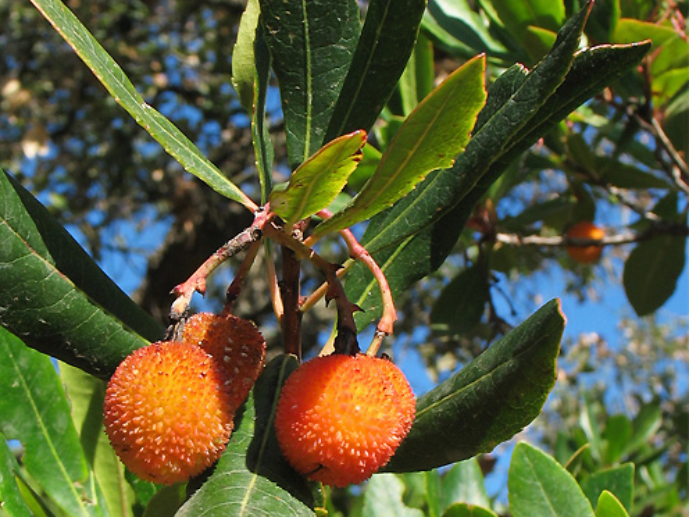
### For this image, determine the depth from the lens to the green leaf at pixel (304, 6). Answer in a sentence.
I'd estimate 203 mm.

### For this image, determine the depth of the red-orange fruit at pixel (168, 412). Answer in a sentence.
I'd estimate 179 mm.

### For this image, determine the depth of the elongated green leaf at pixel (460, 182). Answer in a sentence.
I'd estimate 199 mm.

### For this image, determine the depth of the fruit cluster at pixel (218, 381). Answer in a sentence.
I'd estimate 187 mm.

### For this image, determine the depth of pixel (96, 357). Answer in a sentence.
I'd estimate 199 mm.

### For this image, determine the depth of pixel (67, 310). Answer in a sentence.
I'd estimate 193 mm.

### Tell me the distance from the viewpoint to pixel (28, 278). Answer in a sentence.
It's 190 mm away.

